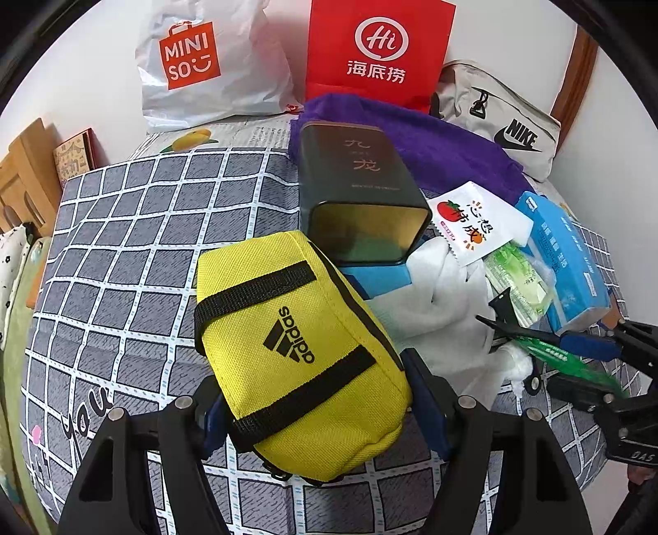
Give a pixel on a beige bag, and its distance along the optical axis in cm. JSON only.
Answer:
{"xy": [502, 119], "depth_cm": 31.0}

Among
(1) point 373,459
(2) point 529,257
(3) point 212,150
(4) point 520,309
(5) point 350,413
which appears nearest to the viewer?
(5) point 350,413

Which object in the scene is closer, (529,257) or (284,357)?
(284,357)

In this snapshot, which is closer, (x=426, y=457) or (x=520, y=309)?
(x=426, y=457)

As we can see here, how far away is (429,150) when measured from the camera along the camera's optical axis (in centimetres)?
31.5

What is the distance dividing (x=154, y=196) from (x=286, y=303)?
8.13 inches

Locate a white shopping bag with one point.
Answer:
(206, 66)

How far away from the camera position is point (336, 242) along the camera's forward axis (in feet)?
0.539

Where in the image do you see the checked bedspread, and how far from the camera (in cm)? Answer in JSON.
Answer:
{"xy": [136, 247], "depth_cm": 17.4}

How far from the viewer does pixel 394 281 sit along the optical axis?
184 mm

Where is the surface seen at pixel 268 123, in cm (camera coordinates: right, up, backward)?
(-8.4, 24.4, -31.6)

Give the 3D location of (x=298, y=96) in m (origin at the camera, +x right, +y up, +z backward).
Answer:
(-0.047, 0.339, -0.358)

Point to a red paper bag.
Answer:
(378,54)

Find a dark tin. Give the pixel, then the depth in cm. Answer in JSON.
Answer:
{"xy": [358, 194], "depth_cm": 13.9}

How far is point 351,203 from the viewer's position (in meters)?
0.136

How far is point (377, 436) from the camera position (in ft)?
0.276

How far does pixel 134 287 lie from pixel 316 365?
157 mm

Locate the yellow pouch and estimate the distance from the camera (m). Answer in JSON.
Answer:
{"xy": [296, 350], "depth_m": 0.097}

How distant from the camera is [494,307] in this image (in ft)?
0.530

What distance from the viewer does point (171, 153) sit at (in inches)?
8.54

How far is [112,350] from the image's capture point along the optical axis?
12.5 centimetres

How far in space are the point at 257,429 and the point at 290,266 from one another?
0.230 feet

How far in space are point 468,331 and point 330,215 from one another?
12.2 centimetres
